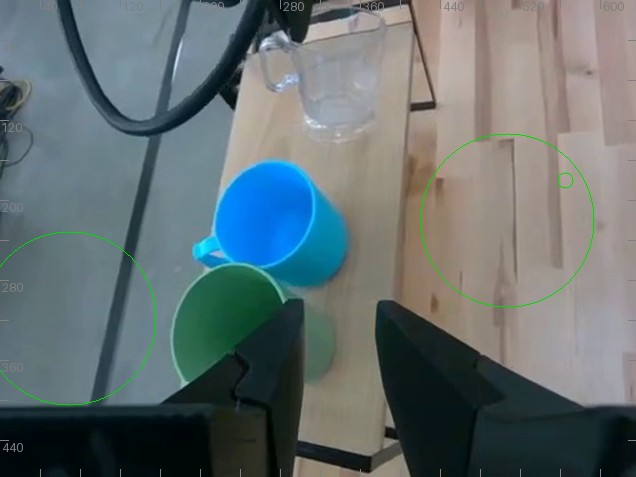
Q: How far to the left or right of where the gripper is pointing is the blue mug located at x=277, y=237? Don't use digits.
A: Left thirty-four millimetres
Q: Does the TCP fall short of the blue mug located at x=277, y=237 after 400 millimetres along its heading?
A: No
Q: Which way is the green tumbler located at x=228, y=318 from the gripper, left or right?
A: Left
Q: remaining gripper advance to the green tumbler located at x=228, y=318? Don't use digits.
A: One hundred eighty-six millimetres
